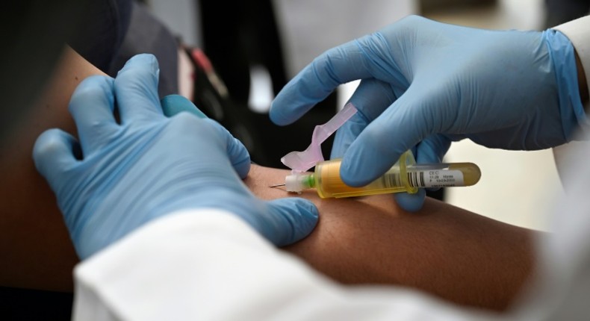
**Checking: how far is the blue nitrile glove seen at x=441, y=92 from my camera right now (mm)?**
461 mm.

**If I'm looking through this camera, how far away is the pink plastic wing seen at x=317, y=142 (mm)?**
485 mm.

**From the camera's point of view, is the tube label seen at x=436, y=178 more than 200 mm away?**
Yes.

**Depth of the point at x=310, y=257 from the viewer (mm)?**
441 mm.

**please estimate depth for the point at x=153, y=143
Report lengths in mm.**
415 mm.

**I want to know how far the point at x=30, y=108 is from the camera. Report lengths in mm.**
419 mm.

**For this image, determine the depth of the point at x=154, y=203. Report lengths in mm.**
392 mm.

